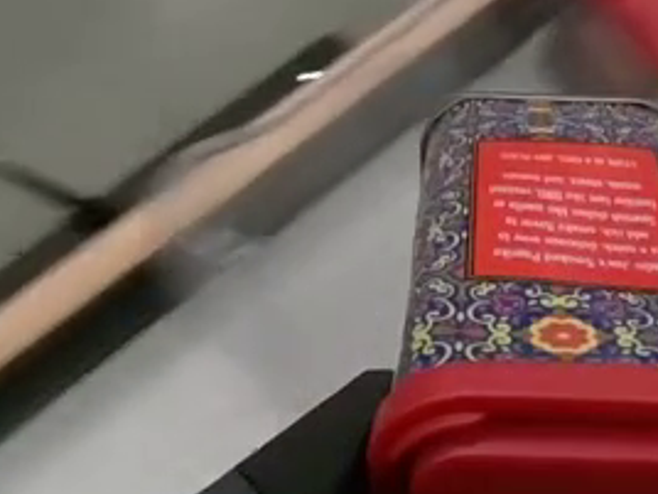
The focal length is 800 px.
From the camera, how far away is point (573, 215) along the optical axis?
0.101 meters

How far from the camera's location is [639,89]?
1.068ft

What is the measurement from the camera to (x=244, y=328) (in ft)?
1.186

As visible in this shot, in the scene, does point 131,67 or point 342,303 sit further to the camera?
point 131,67

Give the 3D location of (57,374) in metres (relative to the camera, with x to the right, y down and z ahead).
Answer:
(-0.109, 0.054, 0.358)

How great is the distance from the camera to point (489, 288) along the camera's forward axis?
8.8 centimetres

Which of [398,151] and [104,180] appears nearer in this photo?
[398,151]

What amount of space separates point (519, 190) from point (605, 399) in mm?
42

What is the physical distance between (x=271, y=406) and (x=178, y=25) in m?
0.199

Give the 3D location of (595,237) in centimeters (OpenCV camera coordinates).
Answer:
(3.3, -0.1, 9.6)

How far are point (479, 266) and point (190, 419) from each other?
11.11 inches

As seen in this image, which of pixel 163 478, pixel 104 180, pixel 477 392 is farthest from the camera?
pixel 104 180

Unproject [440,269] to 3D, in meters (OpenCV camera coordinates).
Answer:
(0.013, 0.003, 0.094)

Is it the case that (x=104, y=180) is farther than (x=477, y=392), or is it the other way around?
(x=104, y=180)

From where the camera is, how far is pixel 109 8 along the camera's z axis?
43.3cm

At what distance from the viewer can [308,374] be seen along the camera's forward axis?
0.355m

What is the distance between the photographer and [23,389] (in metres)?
0.357

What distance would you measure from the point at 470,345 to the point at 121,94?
1.213 feet

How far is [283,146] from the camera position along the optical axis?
0.364 m

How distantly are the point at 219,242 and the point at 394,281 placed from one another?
77 mm

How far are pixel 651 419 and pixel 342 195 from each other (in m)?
0.302

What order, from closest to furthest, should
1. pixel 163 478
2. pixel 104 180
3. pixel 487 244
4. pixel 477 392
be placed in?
pixel 477 392, pixel 487 244, pixel 163 478, pixel 104 180

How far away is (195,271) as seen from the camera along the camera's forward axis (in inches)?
14.34
